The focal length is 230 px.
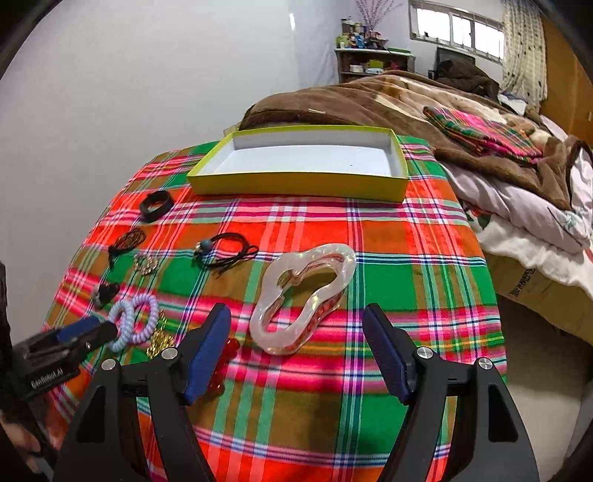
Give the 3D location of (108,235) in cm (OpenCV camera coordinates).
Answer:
(-30.0, -2.2, 27.5)

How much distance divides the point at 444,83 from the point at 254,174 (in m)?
2.125

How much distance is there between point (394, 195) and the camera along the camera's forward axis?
0.749ft

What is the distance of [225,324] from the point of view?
0.105m

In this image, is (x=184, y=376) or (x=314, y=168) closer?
(x=184, y=376)

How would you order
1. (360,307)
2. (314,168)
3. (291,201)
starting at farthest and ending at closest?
(314,168) → (291,201) → (360,307)

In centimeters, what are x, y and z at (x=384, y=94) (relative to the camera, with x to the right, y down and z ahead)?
(29.5, -50.7, 58.0)

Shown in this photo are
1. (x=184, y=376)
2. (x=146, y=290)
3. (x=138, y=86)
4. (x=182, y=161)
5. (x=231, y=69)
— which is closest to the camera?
(x=184, y=376)

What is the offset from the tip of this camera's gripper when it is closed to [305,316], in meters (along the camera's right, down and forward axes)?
(0.005, 0.004, 0.005)

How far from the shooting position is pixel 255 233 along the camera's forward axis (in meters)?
0.231

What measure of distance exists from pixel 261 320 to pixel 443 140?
0.589 meters

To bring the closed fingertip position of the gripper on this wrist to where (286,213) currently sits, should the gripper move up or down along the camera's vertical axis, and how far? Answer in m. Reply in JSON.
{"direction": "up", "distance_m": 0.075}

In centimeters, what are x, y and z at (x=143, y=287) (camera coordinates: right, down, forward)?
(-16.4, 4.1, 20.5)

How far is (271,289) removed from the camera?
0.148 metres

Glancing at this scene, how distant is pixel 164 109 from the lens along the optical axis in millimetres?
753

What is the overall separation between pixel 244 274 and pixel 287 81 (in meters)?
1.633

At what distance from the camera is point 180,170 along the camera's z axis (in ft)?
1.215

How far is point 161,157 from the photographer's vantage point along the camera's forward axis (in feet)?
1.439

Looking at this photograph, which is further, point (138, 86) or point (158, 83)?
point (158, 83)

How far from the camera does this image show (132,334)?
0.163 m

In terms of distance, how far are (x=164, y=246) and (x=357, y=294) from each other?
22.0cm

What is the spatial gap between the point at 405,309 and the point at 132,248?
0.317m

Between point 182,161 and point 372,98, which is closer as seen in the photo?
point 182,161

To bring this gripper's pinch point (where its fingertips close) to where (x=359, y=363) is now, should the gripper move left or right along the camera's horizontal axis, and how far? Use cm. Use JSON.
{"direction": "right", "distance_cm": 4.3}

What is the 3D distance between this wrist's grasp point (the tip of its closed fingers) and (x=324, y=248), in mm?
55

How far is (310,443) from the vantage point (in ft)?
0.344

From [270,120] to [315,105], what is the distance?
0.367 ft
